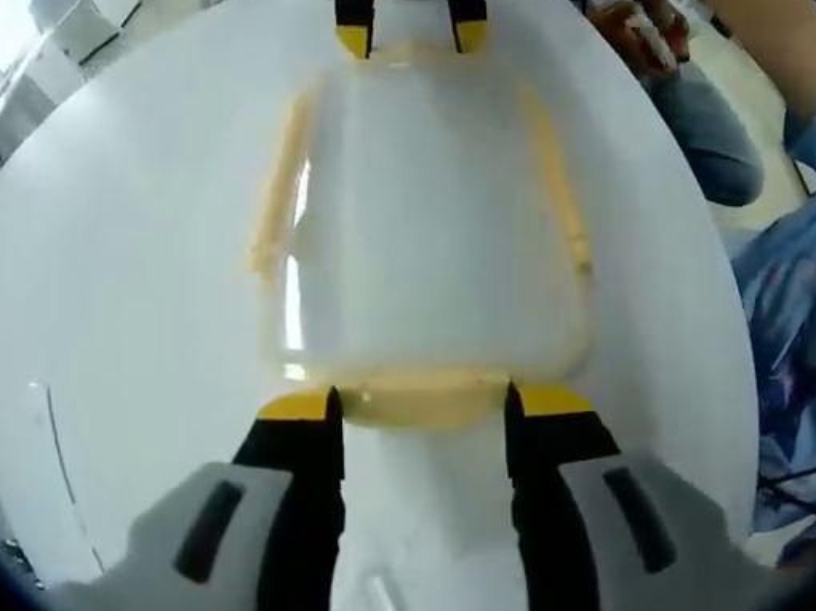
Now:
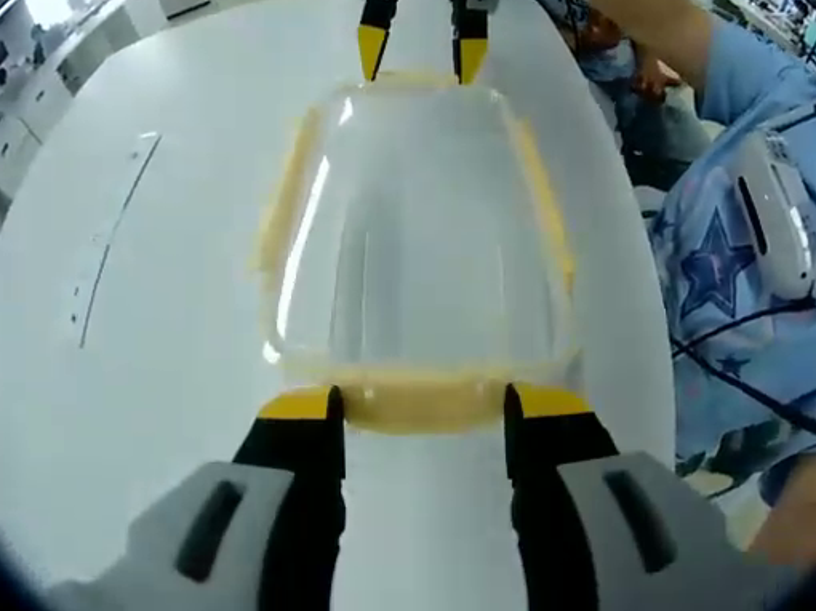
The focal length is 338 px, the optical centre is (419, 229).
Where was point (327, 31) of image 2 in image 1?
[183, 128]
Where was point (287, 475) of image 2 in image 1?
on the gripper
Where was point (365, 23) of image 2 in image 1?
moved
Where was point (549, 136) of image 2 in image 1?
[666, 367]
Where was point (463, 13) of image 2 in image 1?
moved
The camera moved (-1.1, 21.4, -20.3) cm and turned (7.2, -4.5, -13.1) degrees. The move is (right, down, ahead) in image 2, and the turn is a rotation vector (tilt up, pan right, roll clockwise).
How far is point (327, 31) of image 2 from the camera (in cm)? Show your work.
In image 1: (183, 128)
Lens distortion: too large to triangulate
Depth ≈ 44.5 cm
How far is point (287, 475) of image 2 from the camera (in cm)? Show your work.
In image 1: it moves with the camera, so can't triangulate
Depth ≈ 5.6 cm
